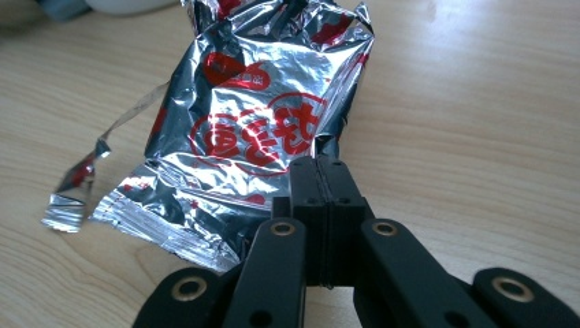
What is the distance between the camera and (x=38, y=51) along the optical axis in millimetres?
234

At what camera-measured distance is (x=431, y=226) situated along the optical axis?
0.137 metres

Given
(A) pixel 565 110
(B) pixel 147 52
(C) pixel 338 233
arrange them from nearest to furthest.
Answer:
1. (C) pixel 338 233
2. (A) pixel 565 110
3. (B) pixel 147 52

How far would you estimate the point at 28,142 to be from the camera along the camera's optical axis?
178 millimetres

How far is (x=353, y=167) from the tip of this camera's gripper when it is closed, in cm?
5.2

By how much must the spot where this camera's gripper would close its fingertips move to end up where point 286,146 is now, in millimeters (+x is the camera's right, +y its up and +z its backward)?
(-10, 15, -33)

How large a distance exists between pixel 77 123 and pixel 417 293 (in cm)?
21.0

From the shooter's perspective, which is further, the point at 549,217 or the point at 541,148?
the point at 541,148

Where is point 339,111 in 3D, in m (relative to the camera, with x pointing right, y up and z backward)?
(0.025, 0.026, -0.151)

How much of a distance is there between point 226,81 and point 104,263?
10.7 cm

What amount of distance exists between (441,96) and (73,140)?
225 millimetres

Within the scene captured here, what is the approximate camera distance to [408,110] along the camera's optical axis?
17.8cm

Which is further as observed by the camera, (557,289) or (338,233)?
(557,289)

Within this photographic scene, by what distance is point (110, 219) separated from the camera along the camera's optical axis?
12.6 centimetres

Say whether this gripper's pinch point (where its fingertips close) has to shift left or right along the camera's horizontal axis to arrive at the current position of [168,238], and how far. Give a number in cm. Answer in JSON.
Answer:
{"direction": "left", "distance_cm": 5.6}

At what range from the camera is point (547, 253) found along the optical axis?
0.418ft

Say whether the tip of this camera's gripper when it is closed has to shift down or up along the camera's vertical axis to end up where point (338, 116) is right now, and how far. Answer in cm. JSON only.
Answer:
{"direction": "up", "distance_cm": 3.0}

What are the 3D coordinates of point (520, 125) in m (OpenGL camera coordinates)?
(0.131, 0.022, -0.167)

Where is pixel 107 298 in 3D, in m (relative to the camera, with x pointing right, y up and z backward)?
(-0.077, -0.057, -0.125)

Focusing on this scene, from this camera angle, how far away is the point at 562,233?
0.132 m

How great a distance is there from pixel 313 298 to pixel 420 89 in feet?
0.465

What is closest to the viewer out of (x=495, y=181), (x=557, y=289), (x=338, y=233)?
(x=338, y=233)

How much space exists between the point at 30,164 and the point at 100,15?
16.5cm

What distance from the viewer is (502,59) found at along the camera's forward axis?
20.0 centimetres

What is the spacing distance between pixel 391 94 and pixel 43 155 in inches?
8.32

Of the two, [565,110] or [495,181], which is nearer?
[495,181]

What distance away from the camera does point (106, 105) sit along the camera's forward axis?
0.193m
